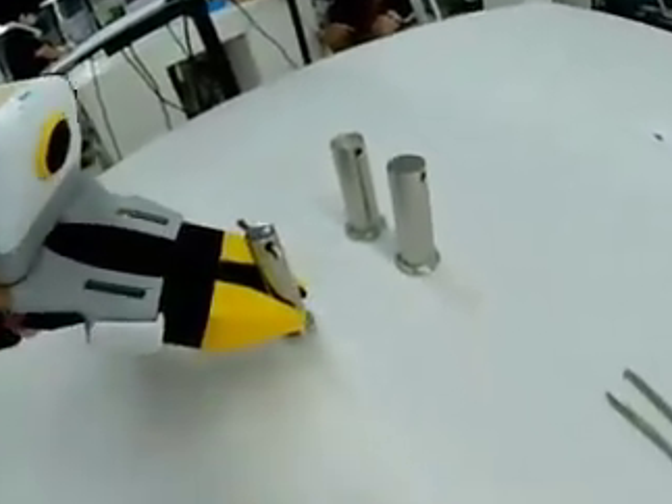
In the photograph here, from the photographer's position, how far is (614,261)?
0.22m

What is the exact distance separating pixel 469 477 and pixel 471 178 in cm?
21.4

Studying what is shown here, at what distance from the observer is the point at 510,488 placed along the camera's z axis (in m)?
0.14

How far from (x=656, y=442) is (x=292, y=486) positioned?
0.16 meters

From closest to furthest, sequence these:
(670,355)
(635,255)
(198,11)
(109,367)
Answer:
(670,355) < (635,255) < (109,367) < (198,11)

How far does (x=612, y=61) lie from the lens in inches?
18.94

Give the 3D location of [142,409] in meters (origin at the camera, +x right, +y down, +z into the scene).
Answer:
(-0.104, 0.081, 0.210)

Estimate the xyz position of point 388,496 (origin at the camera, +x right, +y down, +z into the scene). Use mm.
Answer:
(21, 94, 152)

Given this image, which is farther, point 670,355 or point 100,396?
point 100,396

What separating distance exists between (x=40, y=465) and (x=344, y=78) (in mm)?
519

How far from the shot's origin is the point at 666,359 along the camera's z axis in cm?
16.5

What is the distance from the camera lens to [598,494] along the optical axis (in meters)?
0.13

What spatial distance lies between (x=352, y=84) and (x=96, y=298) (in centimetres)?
43.7

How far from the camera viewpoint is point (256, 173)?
38.0cm

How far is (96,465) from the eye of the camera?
0.19m

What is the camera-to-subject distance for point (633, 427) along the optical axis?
14.6 cm

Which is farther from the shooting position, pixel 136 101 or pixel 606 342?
pixel 136 101

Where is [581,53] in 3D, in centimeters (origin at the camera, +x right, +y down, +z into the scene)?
(34.1, -29.6, 51.1)

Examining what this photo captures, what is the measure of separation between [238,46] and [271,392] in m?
2.08

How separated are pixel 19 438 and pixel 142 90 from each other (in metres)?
1.87

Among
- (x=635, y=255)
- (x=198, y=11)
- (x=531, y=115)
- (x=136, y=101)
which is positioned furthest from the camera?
(x=136, y=101)

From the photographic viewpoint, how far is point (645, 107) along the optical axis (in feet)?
1.20

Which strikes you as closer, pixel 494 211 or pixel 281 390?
pixel 281 390
